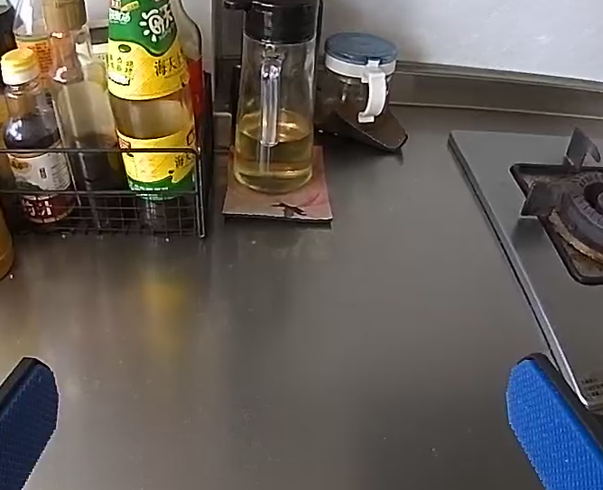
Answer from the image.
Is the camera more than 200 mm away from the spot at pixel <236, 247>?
Yes
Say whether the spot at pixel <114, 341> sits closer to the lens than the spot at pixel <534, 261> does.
Yes
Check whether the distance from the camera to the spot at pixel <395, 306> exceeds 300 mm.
Yes
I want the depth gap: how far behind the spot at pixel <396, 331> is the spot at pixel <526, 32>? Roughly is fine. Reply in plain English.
by 253 mm
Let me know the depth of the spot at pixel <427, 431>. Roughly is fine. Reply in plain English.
366 mm from the camera.
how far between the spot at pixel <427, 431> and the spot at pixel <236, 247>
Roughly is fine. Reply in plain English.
Somewhere around 231 mm.
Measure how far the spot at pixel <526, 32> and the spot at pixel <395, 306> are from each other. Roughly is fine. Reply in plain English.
About 475 mm, straight-line.
